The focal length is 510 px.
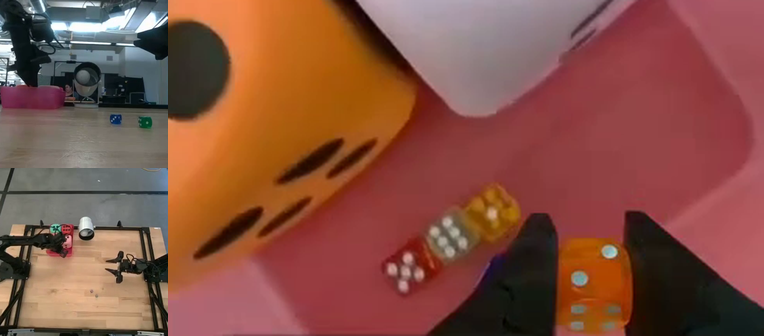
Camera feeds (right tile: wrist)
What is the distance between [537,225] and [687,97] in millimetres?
97

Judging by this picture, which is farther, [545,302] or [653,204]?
[653,204]

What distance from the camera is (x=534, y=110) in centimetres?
16.9

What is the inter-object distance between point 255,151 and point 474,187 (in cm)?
8.4

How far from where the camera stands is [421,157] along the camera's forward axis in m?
0.173

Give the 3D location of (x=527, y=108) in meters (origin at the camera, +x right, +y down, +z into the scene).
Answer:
(0.021, -0.020, 0.169)

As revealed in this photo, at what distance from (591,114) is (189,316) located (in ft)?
0.497

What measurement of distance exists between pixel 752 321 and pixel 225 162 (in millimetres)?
90

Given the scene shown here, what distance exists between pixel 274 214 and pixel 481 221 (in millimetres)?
63

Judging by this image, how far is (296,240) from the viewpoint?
0.582 feet

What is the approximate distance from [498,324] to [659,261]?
0.103 feet

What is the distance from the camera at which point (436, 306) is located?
0.173m

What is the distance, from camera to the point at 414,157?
17.3cm

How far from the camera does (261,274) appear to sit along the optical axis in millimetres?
179

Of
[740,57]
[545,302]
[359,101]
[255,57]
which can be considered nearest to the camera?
[545,302]

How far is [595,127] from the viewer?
16.7 cm

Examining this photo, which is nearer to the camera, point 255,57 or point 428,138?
point 255,57

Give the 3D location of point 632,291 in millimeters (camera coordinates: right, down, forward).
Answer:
(28, 20, 81)

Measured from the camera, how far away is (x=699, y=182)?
0.538 feet

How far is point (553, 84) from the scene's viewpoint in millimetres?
168

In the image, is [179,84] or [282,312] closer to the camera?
[179,84]

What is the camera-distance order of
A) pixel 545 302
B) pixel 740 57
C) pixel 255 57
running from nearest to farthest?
pixel 545 302, pixel 255 57, pixel 740 57

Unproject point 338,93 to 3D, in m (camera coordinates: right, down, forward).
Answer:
(-0.026, -0.015, 0.107)
